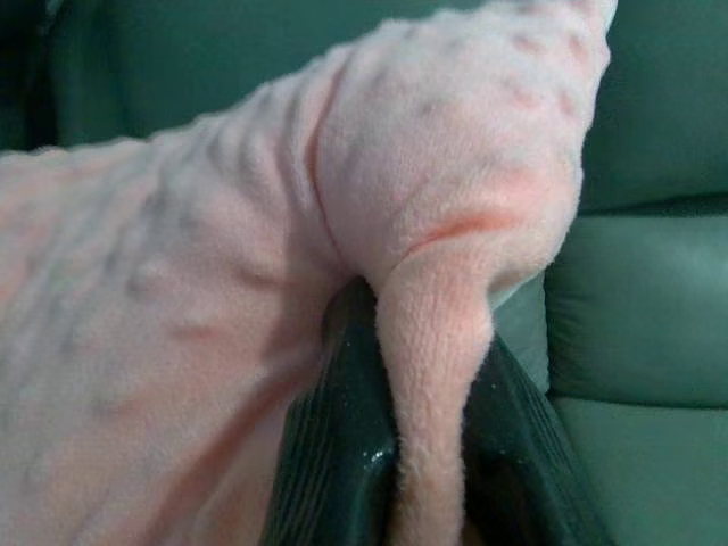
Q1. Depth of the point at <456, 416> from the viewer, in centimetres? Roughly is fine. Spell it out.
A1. Six centimetres

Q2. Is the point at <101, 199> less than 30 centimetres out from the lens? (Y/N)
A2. Y

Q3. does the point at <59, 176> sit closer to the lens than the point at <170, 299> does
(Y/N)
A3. N

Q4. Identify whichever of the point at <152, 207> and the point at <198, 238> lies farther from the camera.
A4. The point at <152, 207>

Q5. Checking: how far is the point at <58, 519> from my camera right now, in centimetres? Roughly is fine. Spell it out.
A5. Nine centimetres

